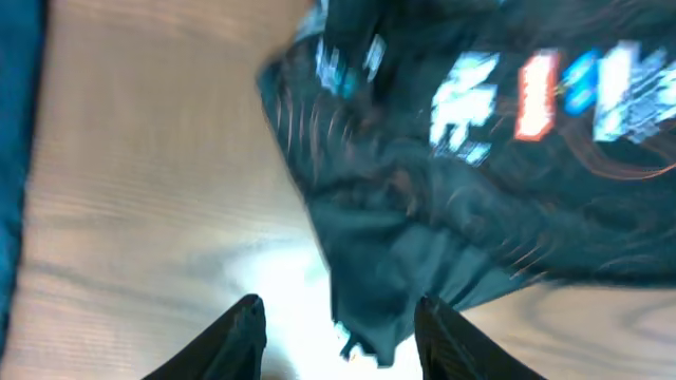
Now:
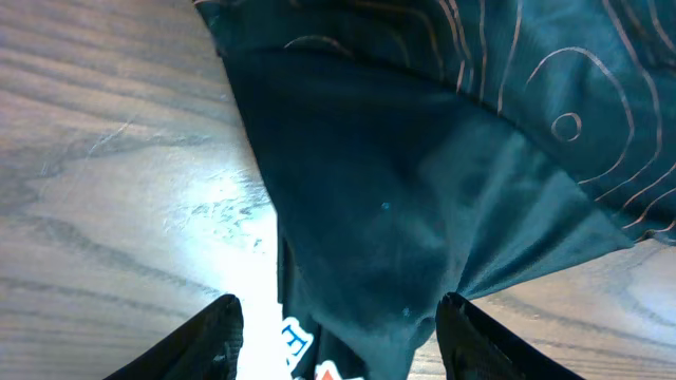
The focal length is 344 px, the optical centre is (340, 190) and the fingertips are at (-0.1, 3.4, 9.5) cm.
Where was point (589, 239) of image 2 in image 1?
[493, 283]
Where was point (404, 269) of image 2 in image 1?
[388, 298]
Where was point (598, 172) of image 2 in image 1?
[494, 246]
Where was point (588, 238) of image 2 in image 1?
[492, 283]
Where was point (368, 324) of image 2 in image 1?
[371, 325]
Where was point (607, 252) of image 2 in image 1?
[507, 293]
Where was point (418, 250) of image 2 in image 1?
[394, 289]
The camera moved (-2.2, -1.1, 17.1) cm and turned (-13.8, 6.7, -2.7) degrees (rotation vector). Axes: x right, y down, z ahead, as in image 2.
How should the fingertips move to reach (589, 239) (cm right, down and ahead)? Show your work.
Same point in image 1: (493, 283)
Lens distortion: small
With the camera's turn undone = (493, 283) rotated by (13.8, -6.7, 2.7) degrees = (440, 201)
Parallax in x = 440 - 589 = -149 px
Pixels from centre = 440 - 340 = 100 px
Depth = (focal length × move right - pixels from centre × move ahead) / parallax = (344 × (-2.2) - 100 × 17.1) / (-149) = (-756.8 - 1710) / (-149) = -2466.8 / (-149) = 16.6 cm
Right of the camera ≈ 12.2 cm
Down from the camera ≈ 2.4 cm
From the fingertips = (right, down, depth) - fingertips = (12.2, 2.4, 16.6) - (-0.1, 3.4, 9.5) = (12.3, -1.0, 7.1) cm
Would the fingertips close on that exact spot? no
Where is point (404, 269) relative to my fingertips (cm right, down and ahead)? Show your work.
Same point in image 1: (388, 298)
Lens distortion: small
With the camera's turn undone = (388, 298) rotated by (13.8, -6.7, 2.7) degrees = (343, 212)
Parallax in x = 343 - 404 = -61 px
Pixels from centre = 343 - 340 = 3 px
Depth = (focal length × move right - pixels from centre × move ahead) / parallax = (344 × (-2.2) - 3 × 17.1) / (-61) = (-756.8 - 51.3) / (-61) = -808.1 / (-61) = 13.2 cm
Right of the camera = (x - centre x) × depth / focal length = (404 - 340) × 13.2 / 344 = 2.5 cm
Down from the camera = (y - centre y) × depth / focal length = (269 - 190) × 13.2 / 344 = 3.0 cm
From the fingertips = (right, down, depth) - fingertips = (2.5, 3.0, 13.2) - (-0.1, 3.4, 9.5) = (2.6, -0.4, 3.7) cm
Would the fingertips close on that exact spot? no
